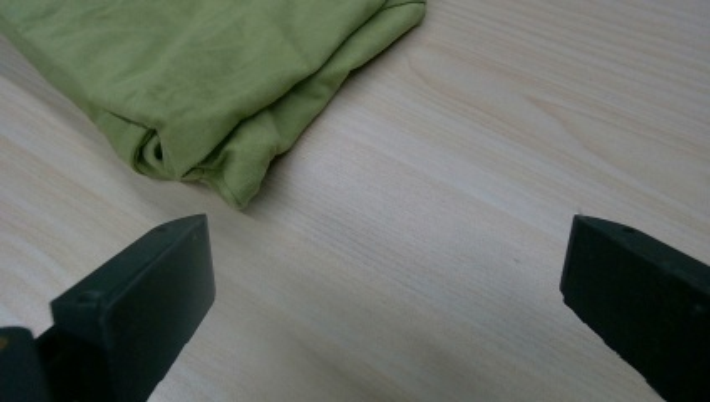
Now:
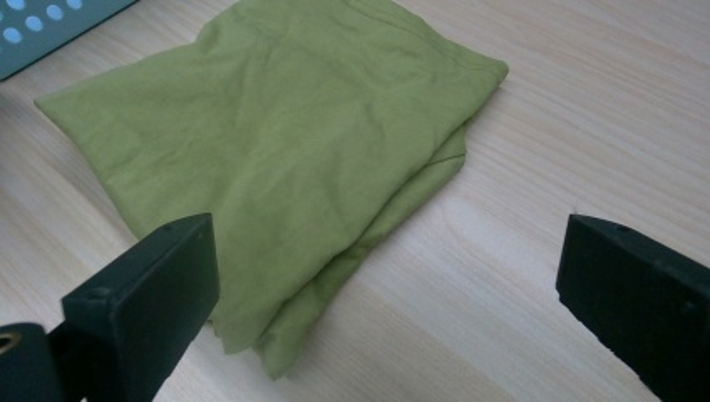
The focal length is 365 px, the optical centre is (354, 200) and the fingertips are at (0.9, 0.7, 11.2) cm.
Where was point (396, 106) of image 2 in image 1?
out of view
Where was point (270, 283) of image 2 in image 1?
[222, 97]
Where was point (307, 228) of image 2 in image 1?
[261, 60]
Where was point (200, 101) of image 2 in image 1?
out of view
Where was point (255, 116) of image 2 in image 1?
out of view
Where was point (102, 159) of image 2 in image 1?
[17, 11]
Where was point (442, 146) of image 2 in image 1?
out of view
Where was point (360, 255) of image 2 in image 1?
[324, 96]
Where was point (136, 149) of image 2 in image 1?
[58, 3]
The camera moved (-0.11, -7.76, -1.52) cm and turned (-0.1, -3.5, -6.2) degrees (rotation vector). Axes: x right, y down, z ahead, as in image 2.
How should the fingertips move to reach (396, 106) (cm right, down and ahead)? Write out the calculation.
In image 1: out of view, so can't triangulate
Depth ~ 21.9 cm
Right of the camera = (x - centre x) * depth / focal length = (396 - 354) * 21.9 / 365 = 2.5 cm
Down from the camera = (y - centre y) * depth / focal length = (106 - 200) * 21.9 / 365 = -5.6 cm
From the fingertips = (right, down, depth) - fingertips = (2.5, -5.6, 21.9) - (0.9, 0.7, 11.2) = (1.6, -6.3, 10.7) cm
Is that point where the fingertips would close? no
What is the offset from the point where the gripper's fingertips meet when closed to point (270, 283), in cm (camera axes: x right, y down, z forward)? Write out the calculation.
In image 1: (222, 97)
Lens distortion: small
Without the rotation = (222, 97) rotated by (0.1, 3.5, 6.2) degrees = (258, 86)
Shift in y = 86 - 283 = -197 px
Pixels from centre = 86 - 200 = -114 px
Depth = (focal length * move down - pixels from centre * move ahead) / shift = (365 * (-7.76) - (-114) * (-1.52)) / (-197) = (-2832.4 - 173.28) / (-197) = -3005.68 / (-197) = 15.3 cm
Right of the camera = (x - centre x) * depth / focal length = (270 - 354) * 15.3 / 365 = -3.5 cm
Down from the camera = (y - centre y) * depth / focal length = (283 - 200) * 15.3 / 365 = 3.5 cm
From the fingertips = (right, down, depth) - fingertips = (-3.5, 3.5, 15.3) - (0.9, 0.7, 11.2) = (-4.4, 2.8, 4.1) cm
Is that point where the fingertips would close? no
